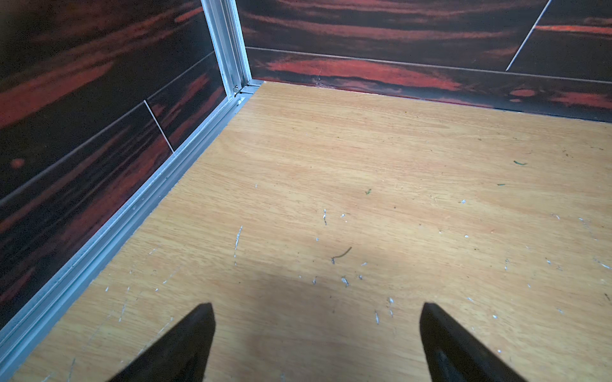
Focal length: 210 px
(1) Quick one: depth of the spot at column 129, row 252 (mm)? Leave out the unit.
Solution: 195
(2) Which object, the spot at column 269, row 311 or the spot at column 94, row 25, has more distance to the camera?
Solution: spot at column 94, row 25
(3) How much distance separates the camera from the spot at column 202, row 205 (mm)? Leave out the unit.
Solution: 227
